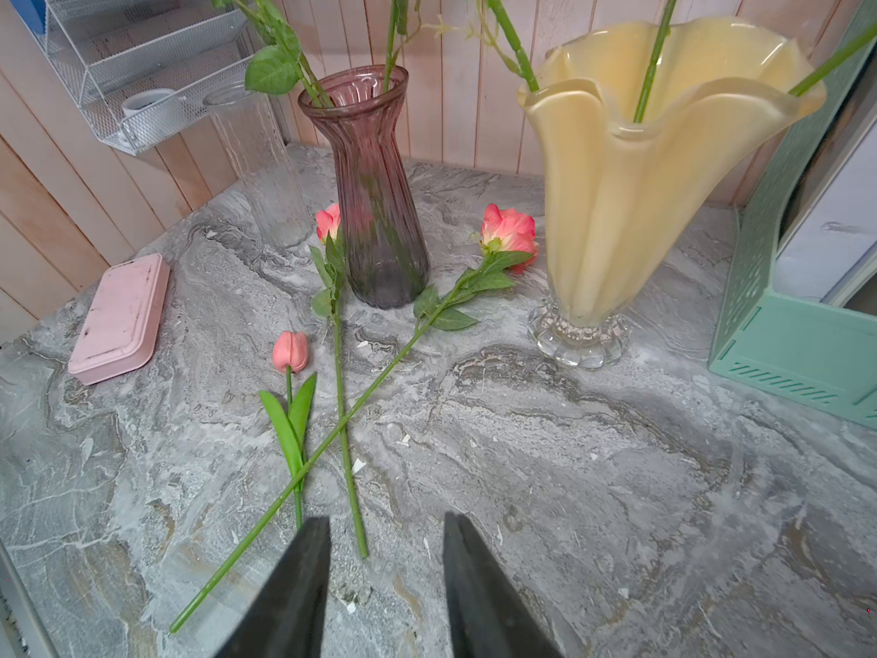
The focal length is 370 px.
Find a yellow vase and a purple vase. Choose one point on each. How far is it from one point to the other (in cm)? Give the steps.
Yellow vase: pixel (625, 187), depth ≈ 21.4 cm
Purple vase: pixel (374, 187), depth ≈ 35.7 cm
Gap across the image ≈ 16.1 cm
Depth gap = 35.7 - 21.4 = 14.3 cm
Total distance = √(gap across the image² + depth gap²) = √(16.1² + 14.3²) = 21.5 cm
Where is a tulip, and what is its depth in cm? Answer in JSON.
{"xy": [292, 351], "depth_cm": 39.3}
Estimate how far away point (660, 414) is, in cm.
31.2
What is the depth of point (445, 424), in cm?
34.1
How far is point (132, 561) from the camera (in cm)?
31.2
